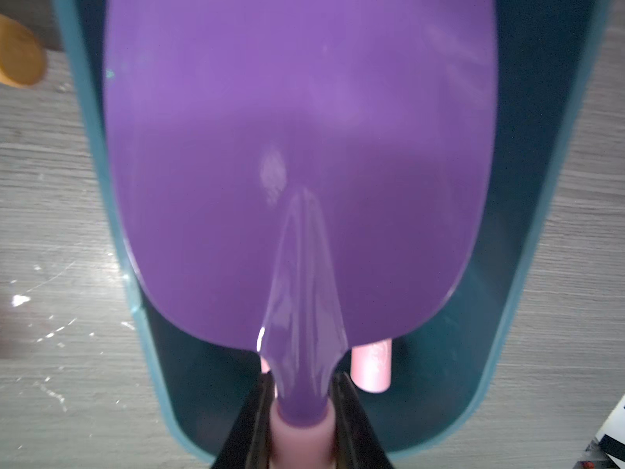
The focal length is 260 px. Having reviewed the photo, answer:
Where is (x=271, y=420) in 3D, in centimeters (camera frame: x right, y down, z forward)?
(-1.2, 4.9, 7.4)

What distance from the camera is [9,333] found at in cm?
17.3

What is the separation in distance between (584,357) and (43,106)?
0.424 m

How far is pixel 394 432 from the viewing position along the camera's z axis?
0.156 metres

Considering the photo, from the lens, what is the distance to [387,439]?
6.09 inches

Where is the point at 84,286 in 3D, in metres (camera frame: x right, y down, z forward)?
(-0.148, 0.031, 0.167)

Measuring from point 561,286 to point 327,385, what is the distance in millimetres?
228

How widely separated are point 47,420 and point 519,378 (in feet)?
1.295

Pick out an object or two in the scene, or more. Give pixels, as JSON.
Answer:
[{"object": "purple shovel", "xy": [299, 142]}, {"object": "dark blue storage box", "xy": [92, 122]}]

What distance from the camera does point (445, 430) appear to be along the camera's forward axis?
146 mm

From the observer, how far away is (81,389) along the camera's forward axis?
194mm

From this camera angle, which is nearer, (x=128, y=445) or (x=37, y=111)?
(x=37, y=111)

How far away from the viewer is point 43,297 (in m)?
0.166

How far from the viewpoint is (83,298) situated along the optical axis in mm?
170

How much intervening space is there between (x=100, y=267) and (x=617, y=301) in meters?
0.385

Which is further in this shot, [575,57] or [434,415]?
[434,415]

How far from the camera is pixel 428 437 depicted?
14.8 centimetres
